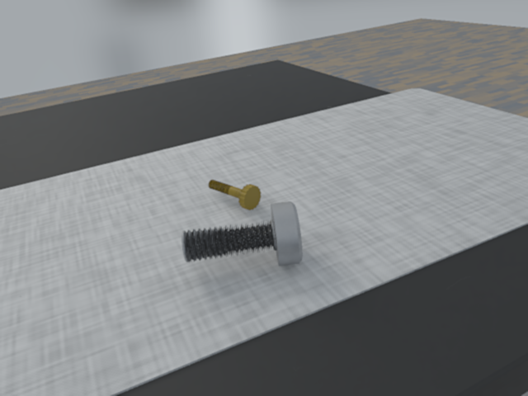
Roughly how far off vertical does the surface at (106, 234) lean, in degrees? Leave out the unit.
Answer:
90
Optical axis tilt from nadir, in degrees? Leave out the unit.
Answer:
62
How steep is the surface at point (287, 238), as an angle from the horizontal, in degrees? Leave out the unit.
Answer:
67
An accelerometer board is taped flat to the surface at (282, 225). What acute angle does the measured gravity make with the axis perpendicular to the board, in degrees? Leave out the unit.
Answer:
43
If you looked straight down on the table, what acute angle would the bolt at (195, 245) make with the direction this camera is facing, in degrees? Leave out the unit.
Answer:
88
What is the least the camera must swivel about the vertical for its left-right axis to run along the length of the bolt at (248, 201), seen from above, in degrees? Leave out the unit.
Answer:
42
